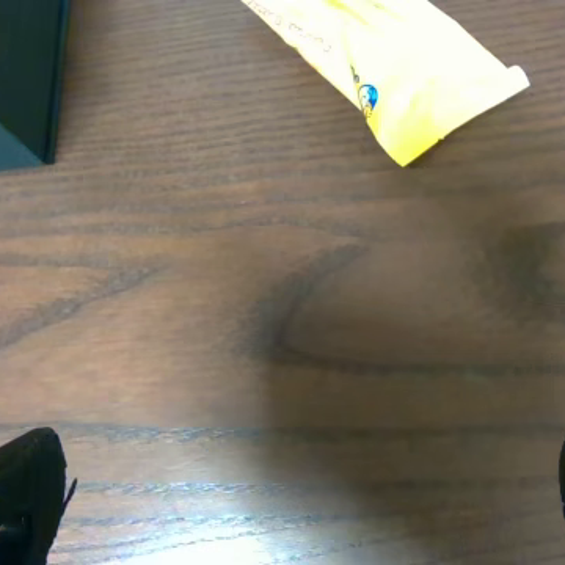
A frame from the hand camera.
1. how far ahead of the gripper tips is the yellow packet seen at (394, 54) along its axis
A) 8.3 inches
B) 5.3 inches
B) 5.3 inches
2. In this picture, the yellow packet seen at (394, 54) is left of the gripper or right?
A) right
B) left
A) right
